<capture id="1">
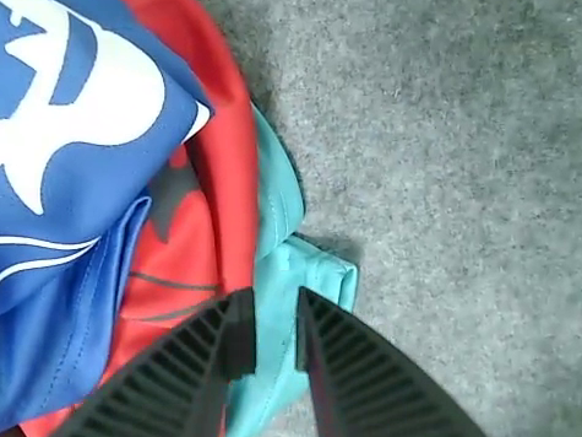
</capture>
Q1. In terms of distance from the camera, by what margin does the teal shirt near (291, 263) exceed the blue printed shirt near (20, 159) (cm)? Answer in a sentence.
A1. I'd say 9.3 cm.

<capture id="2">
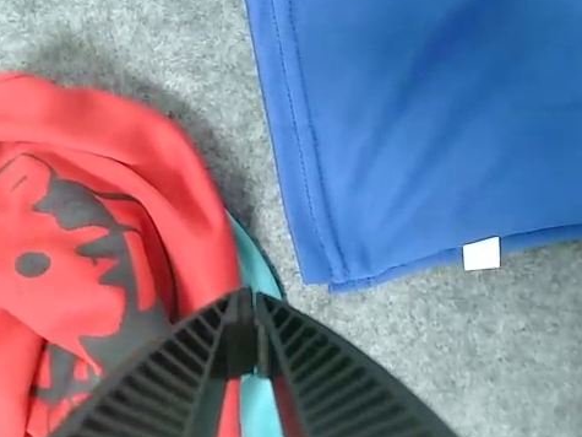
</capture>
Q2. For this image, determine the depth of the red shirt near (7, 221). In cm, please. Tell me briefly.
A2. Around 19.1 cm.

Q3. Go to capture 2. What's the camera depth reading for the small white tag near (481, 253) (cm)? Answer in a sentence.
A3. That's 23.4 cm.

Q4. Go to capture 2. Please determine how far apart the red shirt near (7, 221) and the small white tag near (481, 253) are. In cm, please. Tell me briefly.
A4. roughly 18.3 cm

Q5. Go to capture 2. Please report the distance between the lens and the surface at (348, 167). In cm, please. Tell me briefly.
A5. Maybe 23.8 cm.

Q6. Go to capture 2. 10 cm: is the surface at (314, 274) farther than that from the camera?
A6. Yes

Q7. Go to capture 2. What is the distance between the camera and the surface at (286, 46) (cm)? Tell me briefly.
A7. Estimated at 23.5 cm.

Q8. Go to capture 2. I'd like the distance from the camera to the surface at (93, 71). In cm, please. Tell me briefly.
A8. Roughly 24.8 cm from the viewpoint.

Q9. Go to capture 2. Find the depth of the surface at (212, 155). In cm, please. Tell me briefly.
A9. 24.4 cm, roughly.

